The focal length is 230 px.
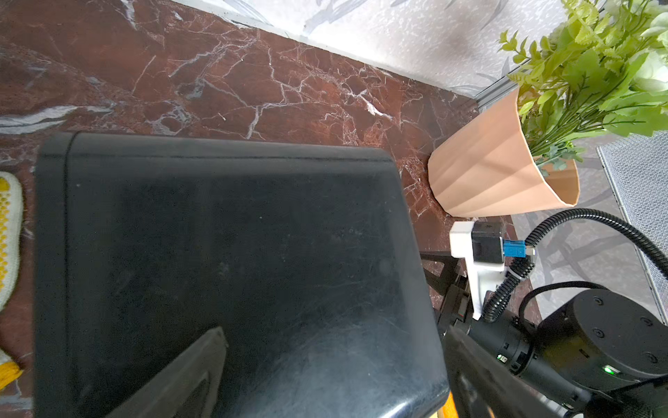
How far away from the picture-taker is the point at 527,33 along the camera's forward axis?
1.810 feet

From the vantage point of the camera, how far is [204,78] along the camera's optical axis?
0.313 m

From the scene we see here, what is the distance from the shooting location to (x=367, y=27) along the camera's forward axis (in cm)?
45.8

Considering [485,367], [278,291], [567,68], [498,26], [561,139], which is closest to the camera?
[485,367]

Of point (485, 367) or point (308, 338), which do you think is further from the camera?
point (308, 338)

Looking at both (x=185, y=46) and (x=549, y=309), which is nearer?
(x=185, y=46)

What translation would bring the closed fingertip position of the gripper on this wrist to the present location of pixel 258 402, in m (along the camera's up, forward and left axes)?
(-0.028, 0.006, 0.032)

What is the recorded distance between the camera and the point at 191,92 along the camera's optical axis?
11.83 inches

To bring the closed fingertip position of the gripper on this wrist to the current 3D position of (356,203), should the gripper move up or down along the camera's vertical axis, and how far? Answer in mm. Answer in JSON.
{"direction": "up", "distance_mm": 53}

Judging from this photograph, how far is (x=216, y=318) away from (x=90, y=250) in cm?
5.2

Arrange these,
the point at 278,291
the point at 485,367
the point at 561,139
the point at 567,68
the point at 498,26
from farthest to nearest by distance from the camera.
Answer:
the point at 498,26 > the point at 561,139 > the point at 567,68 > the point at 278,291 > the point at 485,367

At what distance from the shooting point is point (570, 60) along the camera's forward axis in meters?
0.291

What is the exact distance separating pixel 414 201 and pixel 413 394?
361 millimetres

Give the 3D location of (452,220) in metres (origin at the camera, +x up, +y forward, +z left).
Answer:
(-0.025, 0.511, -0.263)

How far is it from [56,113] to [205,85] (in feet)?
0.479

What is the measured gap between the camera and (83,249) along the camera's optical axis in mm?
86

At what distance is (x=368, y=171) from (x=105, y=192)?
13.8 centimetres

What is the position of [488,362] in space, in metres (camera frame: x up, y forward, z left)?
(-0.045, 0.073, -0.049)

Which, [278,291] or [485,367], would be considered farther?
[278,291]

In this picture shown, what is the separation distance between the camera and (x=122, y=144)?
10.2 cm

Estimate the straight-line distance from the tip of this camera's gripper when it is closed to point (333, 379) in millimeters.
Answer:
39

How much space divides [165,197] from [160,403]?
7.2cm

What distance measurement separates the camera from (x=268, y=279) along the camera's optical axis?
11.5cm

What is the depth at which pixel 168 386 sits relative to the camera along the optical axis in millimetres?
67

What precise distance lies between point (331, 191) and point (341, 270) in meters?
0.045

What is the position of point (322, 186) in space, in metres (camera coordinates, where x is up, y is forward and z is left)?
(0.012, 0.143, 0.006)

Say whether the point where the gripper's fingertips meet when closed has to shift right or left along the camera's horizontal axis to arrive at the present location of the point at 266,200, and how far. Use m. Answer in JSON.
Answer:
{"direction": "left", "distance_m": 0.035}
